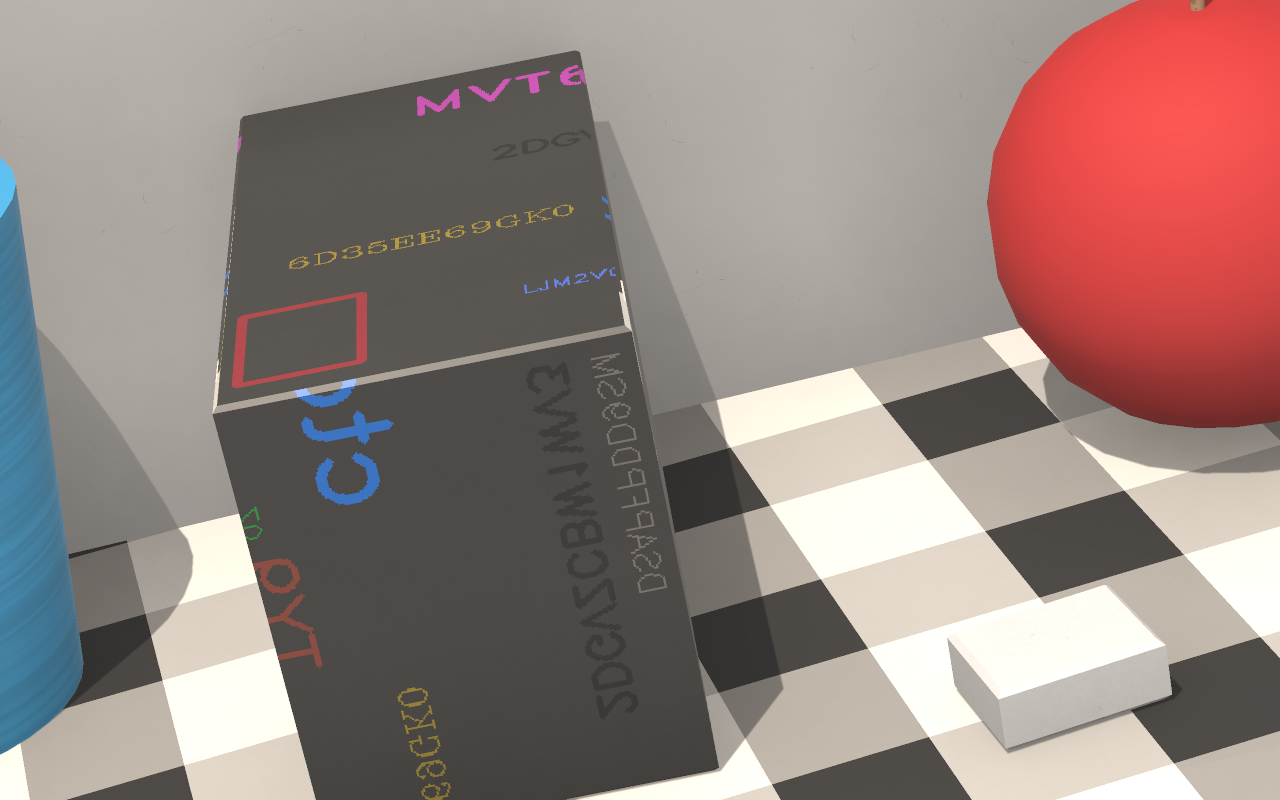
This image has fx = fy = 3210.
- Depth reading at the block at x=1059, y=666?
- Close to 49.6 cm.
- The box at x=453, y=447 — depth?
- Somewhere near 47.9 cm.
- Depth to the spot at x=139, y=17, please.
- Roughly 57.4 cm.
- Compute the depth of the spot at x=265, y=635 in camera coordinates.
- Depth: 57.3 cm.
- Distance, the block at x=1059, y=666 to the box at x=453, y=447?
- ~10.0 cm
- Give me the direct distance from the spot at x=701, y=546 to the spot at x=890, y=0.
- My estimate is 10.9 cm.
